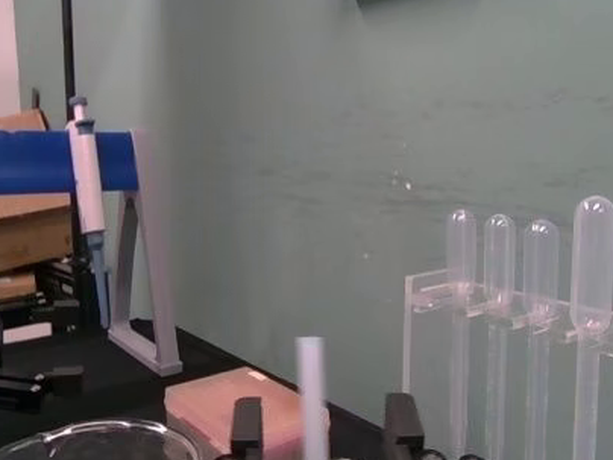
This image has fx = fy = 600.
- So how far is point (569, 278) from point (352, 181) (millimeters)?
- 362 mm
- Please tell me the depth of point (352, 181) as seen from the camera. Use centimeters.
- 93.0 cm
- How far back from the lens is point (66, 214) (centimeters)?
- 182.5 cm
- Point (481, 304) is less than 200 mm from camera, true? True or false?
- false
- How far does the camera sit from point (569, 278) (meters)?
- 0.677 m
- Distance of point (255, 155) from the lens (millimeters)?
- 1129 mm
